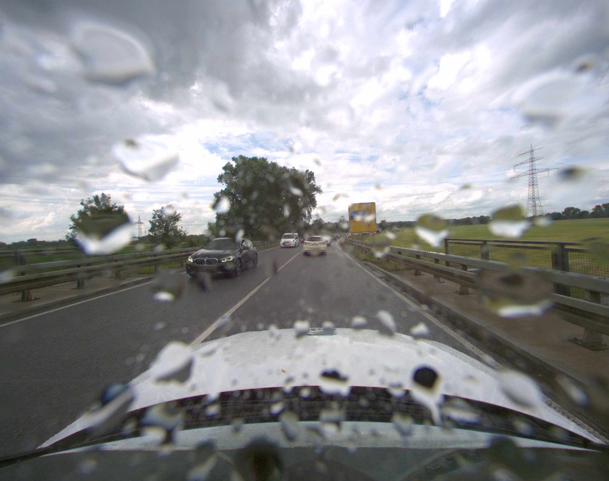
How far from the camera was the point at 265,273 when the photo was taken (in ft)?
33.5

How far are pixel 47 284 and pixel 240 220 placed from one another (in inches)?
2659

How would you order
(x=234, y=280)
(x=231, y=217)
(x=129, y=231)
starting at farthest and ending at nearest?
(x=231, y=217) → (x=129, y=231) → (x=234, y=280)

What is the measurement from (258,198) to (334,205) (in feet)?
140

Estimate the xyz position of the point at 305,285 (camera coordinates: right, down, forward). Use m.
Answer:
(0.06, 1.31, 7.51)

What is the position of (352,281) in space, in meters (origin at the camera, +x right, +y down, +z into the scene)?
(1.59, 1.29, 8.16)

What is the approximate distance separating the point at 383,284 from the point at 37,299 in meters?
8.67

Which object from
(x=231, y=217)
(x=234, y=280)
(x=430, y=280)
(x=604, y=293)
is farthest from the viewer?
(x=231, y=217)

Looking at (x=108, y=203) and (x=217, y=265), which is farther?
(x=108, y=203)

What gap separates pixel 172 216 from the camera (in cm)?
4430

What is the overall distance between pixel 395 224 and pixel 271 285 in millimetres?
32695

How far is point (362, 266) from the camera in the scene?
463 inches

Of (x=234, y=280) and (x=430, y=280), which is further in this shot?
(x=234, y=280)

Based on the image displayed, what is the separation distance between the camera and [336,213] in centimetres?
3834

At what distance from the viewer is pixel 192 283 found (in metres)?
8.44

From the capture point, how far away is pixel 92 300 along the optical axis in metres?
6.35

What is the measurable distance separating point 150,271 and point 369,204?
32086 millimetres

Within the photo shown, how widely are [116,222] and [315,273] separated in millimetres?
35456

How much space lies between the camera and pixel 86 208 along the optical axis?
32.1m

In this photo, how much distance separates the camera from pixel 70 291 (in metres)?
7.11

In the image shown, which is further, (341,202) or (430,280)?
(341,202)

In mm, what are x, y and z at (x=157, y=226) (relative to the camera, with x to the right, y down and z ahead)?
(-24325, -2310, 42877)

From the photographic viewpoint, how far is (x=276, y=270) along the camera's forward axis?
1094cm
